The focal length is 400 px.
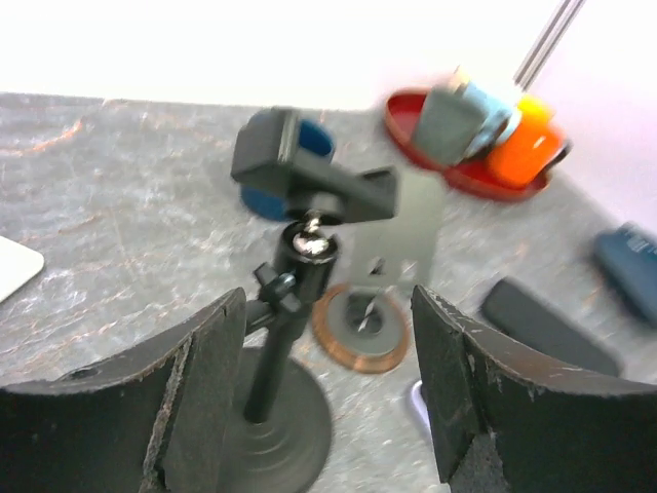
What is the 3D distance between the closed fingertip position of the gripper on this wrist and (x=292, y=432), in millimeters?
159

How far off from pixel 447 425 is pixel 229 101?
563 millimetres

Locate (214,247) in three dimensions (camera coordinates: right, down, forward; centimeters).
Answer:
(-11.4, -0.1, 38.1)

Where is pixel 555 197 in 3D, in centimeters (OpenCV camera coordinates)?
(37.0, -8.4, 66.9)

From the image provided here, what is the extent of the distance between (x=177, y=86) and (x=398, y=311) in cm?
42.4

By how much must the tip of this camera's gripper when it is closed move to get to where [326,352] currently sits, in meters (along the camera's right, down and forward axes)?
(-0.005, 0.069, 0.186)

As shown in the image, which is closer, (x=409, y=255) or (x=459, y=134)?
(x=409, y=255)

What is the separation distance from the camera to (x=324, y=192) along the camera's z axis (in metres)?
0.167

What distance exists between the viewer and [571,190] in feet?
2.321

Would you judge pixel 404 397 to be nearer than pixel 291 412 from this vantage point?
No

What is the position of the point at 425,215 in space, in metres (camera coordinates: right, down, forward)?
(0.071, -0.025, 0.313)

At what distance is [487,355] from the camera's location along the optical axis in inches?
3.38

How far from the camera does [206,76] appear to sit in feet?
1.834

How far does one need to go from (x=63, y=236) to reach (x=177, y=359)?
324mm

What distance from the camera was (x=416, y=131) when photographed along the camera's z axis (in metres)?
0.608

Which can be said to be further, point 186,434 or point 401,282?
point 401,282

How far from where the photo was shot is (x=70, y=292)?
0.307m

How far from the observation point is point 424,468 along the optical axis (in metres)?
0.294

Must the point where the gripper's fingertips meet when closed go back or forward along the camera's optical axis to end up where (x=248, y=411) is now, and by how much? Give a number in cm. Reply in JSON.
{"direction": "forward", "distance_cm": 10.8}

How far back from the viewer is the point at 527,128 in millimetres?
591

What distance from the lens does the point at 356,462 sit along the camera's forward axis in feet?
0.927

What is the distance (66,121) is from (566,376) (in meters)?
0.527

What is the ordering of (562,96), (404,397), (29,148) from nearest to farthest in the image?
(404,397) < (29,148) < (562,96)

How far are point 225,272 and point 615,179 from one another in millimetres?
696

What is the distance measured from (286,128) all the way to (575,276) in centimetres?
50.9

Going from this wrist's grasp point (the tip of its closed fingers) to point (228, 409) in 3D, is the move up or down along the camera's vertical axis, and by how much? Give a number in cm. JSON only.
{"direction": "down", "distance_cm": 3.2}

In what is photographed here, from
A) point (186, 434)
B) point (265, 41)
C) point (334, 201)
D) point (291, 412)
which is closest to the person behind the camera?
point (186, 434)
